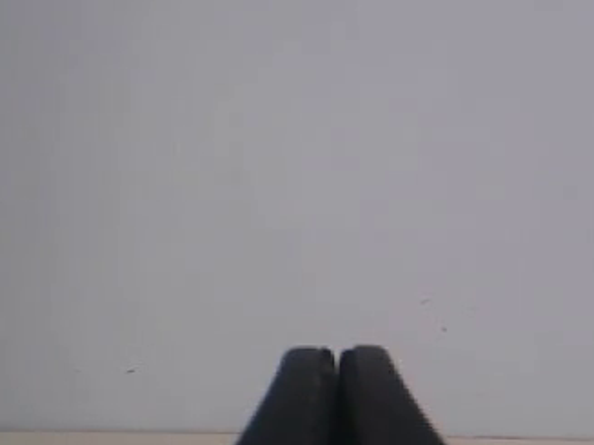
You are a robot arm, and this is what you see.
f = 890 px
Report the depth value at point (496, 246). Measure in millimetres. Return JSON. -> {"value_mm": 576}
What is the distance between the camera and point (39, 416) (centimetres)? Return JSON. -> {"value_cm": 61.5}
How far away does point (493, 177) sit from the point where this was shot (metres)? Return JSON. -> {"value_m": 0.558}
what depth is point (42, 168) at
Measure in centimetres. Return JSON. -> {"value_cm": 55.1}
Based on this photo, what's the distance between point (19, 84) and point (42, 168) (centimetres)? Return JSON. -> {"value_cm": 5.3}
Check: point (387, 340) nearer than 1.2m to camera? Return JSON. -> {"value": true}
